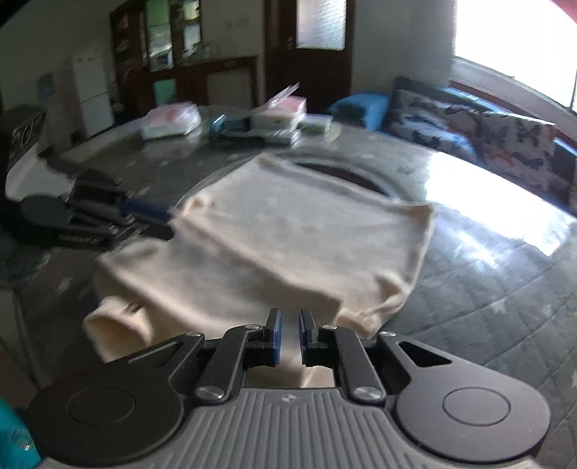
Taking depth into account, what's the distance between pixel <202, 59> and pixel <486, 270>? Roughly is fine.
Straight line: 113 inches.
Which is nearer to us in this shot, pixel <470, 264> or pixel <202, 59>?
Pixel <470, 264> is nearer the lens.
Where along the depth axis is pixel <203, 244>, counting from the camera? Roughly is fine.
It's roughly 10 inches from the lens.
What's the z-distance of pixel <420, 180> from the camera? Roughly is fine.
It's roughly 16 inches from the lens.
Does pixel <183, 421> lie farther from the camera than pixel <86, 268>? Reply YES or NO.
NO
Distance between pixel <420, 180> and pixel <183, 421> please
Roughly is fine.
Roughly 18 inches in a straight line.
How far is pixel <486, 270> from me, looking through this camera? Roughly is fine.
Somewhere near 10 inches.
